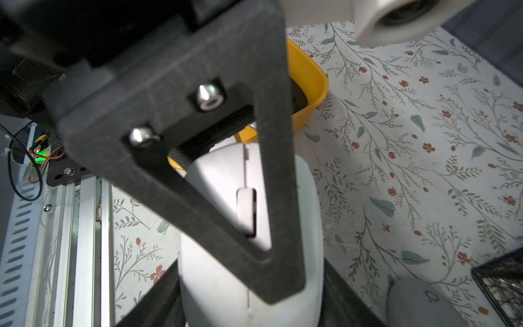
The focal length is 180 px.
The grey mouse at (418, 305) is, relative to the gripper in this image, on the right.
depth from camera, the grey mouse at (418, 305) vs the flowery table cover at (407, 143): closer
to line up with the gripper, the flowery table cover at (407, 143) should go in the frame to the left.
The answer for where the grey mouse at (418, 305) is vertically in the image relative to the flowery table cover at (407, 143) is down.
